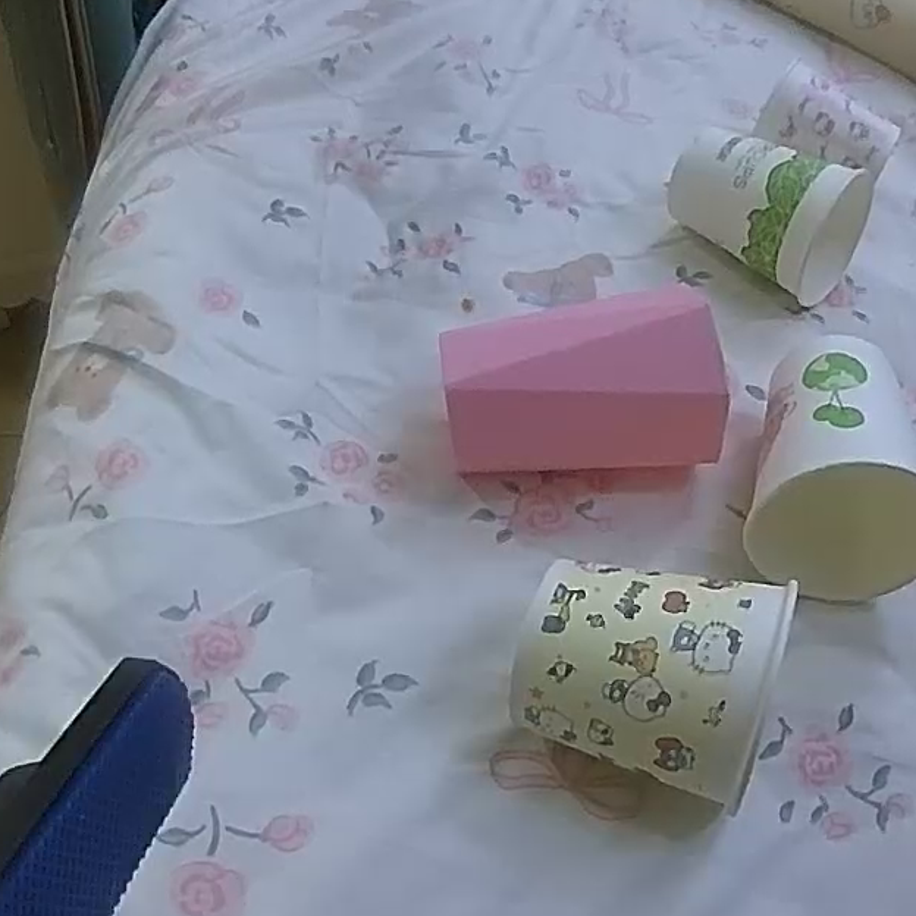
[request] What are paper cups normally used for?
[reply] Holding drinks
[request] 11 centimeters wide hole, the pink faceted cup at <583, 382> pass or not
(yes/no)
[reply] Yes.
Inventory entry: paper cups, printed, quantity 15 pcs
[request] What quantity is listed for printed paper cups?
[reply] 15 pcs
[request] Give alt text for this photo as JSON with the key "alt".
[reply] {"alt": "Several paper cups and a pink faceted object lying on a white floral bedspread"}
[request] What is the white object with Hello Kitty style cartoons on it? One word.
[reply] Cup
